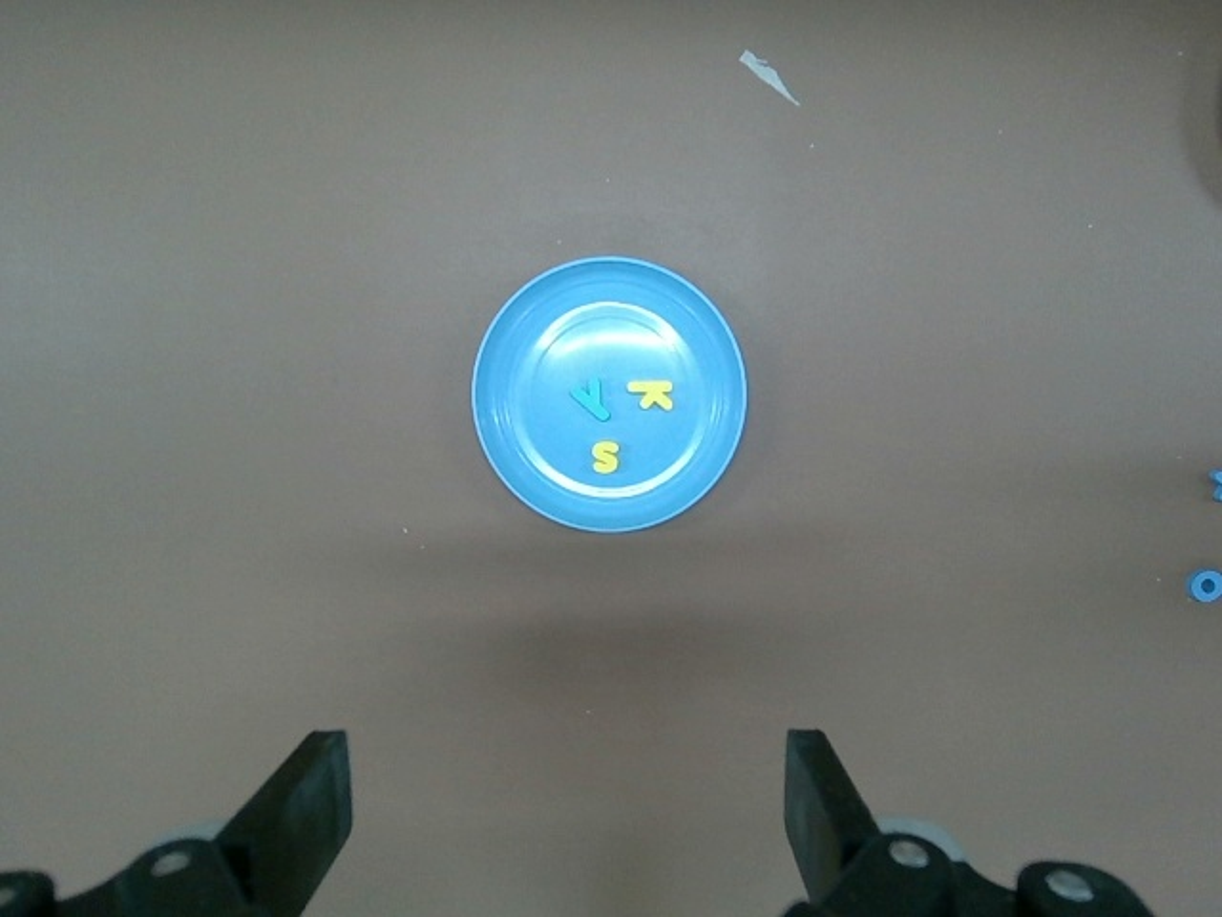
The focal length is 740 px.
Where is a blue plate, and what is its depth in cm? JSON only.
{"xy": [610, 394], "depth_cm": 54.9}
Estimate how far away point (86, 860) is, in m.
0.599
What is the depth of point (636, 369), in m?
0.547
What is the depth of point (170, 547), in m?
0.571
